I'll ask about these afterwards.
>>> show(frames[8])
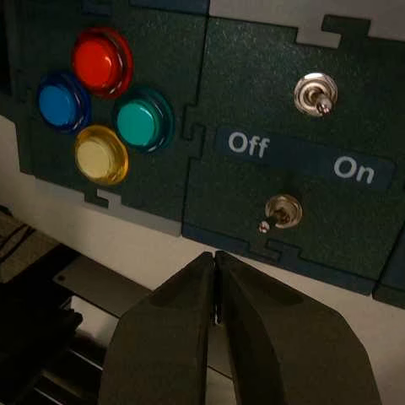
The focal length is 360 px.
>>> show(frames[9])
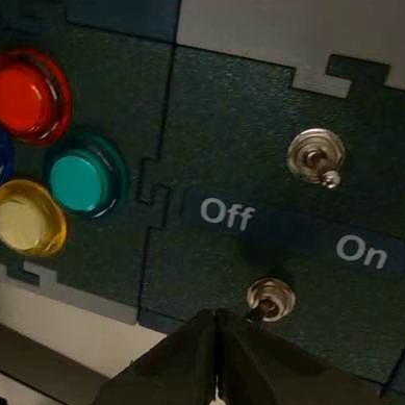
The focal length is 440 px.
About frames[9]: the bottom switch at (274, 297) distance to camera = 15.7 cm
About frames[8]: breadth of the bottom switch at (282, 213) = 1.8 cm
